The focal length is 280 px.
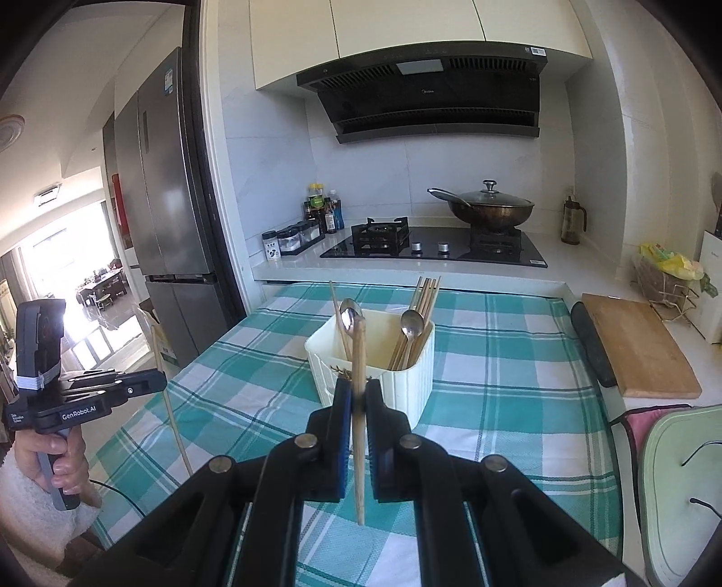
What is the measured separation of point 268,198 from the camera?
3.329ft

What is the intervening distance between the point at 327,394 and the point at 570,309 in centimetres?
59.0

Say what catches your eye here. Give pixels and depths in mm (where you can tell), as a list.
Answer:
- green board (681, 487)
- refrigerator (167, 203): 937 mm
- wooden cutting board (636, 348)

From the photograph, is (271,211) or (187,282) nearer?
(271,211)

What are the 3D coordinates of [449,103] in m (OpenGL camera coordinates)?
(0.356, 0.797, -0.793)

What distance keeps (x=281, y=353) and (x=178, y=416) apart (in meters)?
0.261

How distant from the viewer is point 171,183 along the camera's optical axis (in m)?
0.868

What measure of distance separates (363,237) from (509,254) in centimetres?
52.5

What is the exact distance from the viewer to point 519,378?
1.362 ft

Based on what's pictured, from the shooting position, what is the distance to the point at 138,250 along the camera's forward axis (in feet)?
4.077

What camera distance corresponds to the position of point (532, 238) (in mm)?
931

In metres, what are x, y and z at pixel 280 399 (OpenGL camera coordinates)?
(-0.135, -0.154, -0.459)

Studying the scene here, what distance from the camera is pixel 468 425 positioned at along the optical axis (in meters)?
0.360

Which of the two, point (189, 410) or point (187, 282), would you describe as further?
point (187, 282)

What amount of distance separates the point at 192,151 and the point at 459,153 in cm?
107.0

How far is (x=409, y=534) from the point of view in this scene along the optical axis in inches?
9.21

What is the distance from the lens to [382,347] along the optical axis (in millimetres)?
448

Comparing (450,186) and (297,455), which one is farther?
(450,186)
